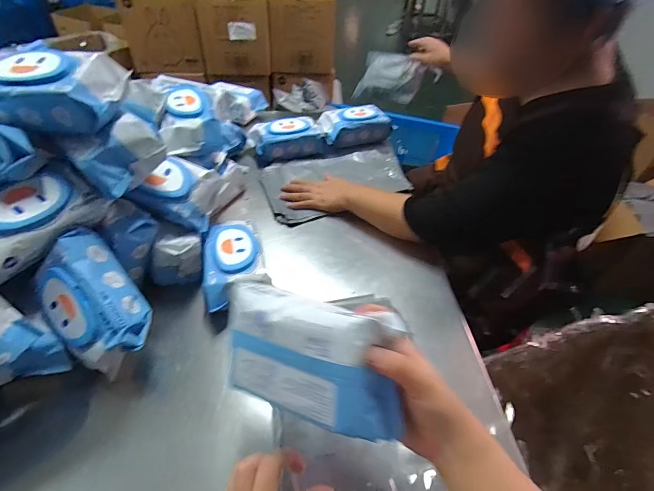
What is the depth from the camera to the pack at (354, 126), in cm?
99.3
